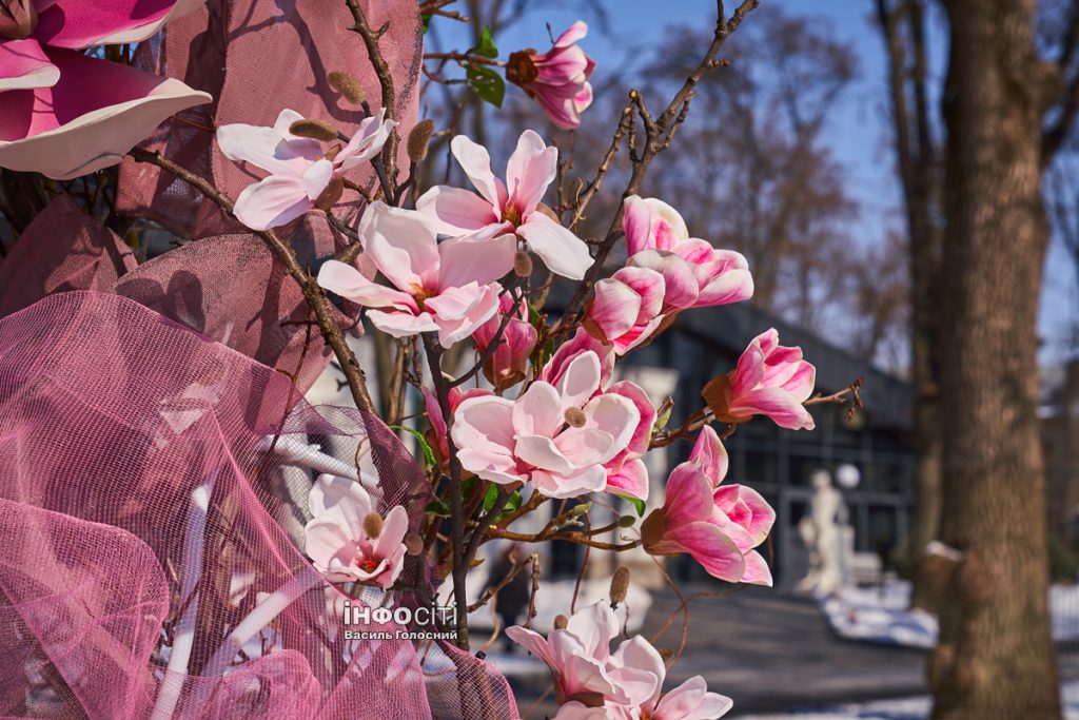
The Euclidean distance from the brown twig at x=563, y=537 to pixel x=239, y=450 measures 0.24 m.
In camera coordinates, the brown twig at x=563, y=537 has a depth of 1.16 m.
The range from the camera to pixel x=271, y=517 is 1.06 m.
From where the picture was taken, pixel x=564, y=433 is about 1.04 m away.
